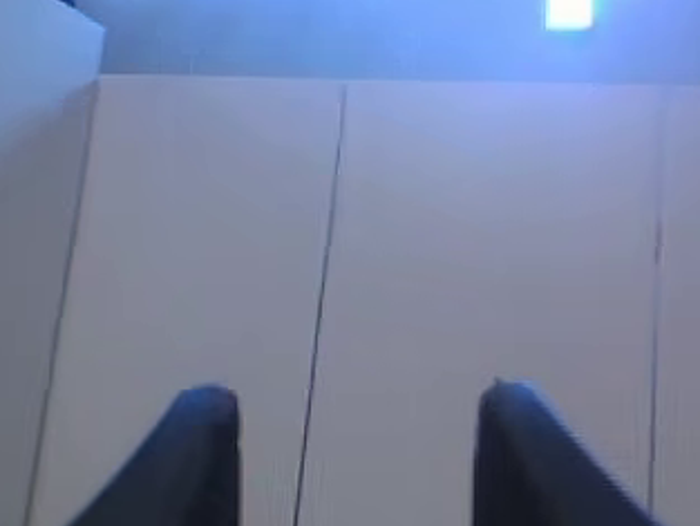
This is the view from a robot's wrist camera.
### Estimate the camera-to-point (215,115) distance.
I'd estimate 1.31 meters.

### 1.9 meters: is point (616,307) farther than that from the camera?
No

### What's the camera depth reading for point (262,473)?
Point (262,473) sits about 1.21 meters away.

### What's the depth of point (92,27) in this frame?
It's 1.37 meters away.

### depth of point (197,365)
That's 1.25 meters.

